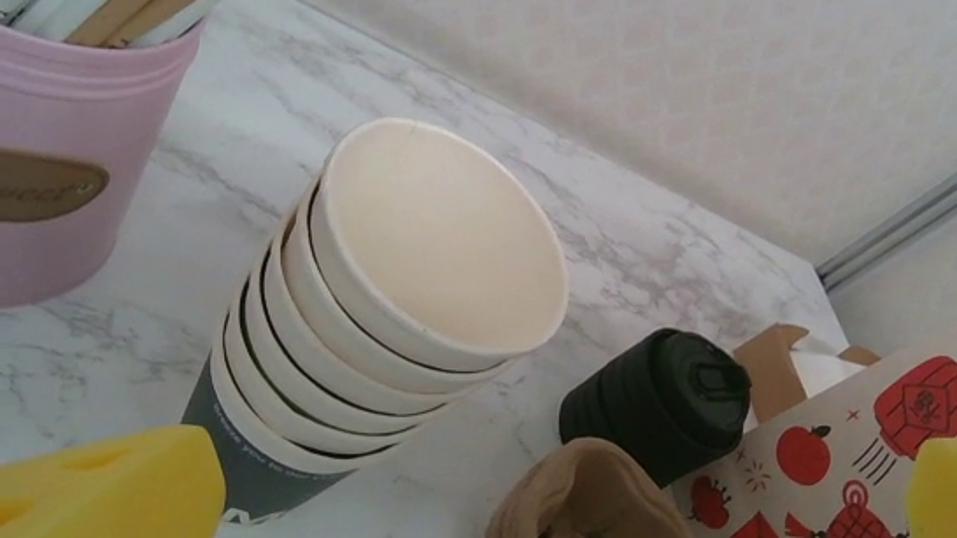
The gripper needs to line up with the pink cup; what side-to-side move does that take? Reply in plain English.
Answer: 0.16 m left to line up with the pink cup.
Is the gap between the fingertips and the paper gift bag at (796, 516) smaller than 0.3 m? Answer yes or no.
Answer: No.
How far in front of the tool tip does the pink cup sit along the gripper's pointing direction, ignoring sideways offset? Reply in plain English.
Answer: Approximately 0.15 m.
